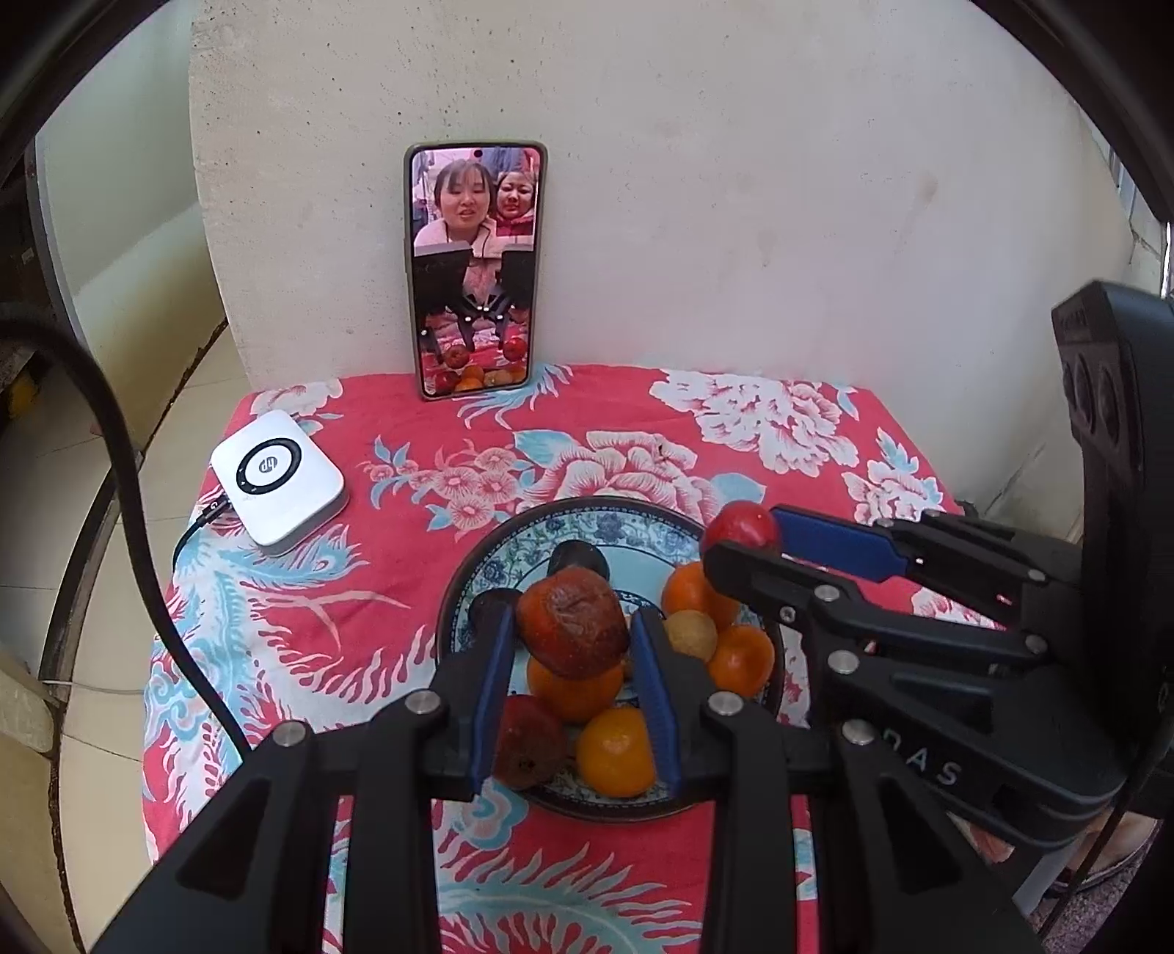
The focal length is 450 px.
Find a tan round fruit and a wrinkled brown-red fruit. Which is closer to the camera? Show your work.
Tan round fruit: at (690, 630), depth ≈ 15.6 cm
Wrinkled brown-red fruit: at (572, 627), depth ≈ 11.2 cm
Comparison: 11.2 < 15.6
Closer: wrinkled brown-red fruit
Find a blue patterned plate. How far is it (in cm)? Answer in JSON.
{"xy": [642, 538], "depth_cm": 22.1}
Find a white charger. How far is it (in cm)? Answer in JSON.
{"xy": [283, 488], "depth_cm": 20.0}
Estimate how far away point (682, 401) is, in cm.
31.1
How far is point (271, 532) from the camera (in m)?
0.18
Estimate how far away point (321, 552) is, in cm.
19.8
